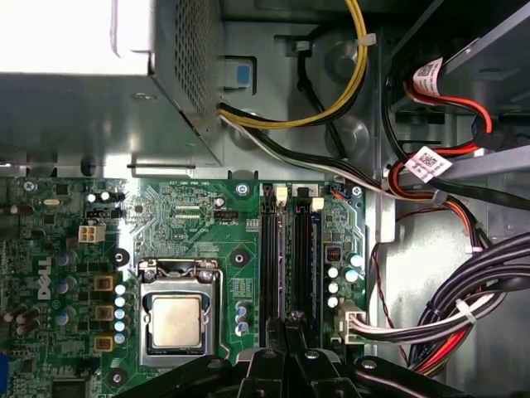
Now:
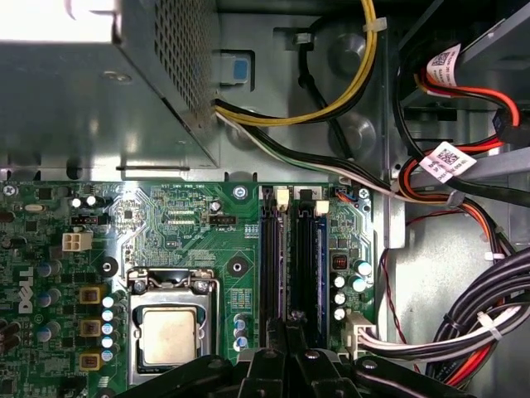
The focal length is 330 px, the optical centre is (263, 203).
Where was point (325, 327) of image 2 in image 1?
[319, 313]
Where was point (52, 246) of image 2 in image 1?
[69, 238]
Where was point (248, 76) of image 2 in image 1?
[250, 81]
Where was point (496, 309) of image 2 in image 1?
[473, 296]
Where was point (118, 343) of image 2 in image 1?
[129, 327]
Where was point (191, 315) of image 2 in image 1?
[197, 302]
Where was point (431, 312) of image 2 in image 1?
[418, 301]
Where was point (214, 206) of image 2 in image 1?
[219, 201]
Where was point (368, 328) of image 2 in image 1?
[358, 314]
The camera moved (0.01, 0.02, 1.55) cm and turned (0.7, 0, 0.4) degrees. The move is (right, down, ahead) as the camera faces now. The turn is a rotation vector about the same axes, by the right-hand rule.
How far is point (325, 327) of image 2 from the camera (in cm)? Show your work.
In image 1: (319, 313)
Lens distortion: small
With the camera's turn undone = (319, 313) rotated by (-0.7, 0, -0.4) degrees = (320, 317)
Shift in y = 317 − 327 = -10 px
Pixels from centre = 317 − 203 = 114 px
Depth = (focal length × move down − pixels from centre × move ahead) / shift = (330 × 0.02 − 114 × 1.55) / (-10) = (6.6 − 176.7) / (-10) = -170.1 / (-10) = 17.0 cm
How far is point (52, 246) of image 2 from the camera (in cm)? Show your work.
In image 1: (69, 238)
Lens distortion: small
With the camera's turn undone = (69, 238) rotated by (-0.7, 0, -0.4) degrees = (69, 243)
Shift in x = 69 − 52 = 17 px
Pixels from centre = 69 − 263 = -194 px
Depth = (focal length × move right − pixels from centre × move ahead) / shift = (330 × 0.01 − (-194) × 1.55) / 17 = (3.3 − (-300.7)) / 17 = 304 / 17 = 17.9 cm
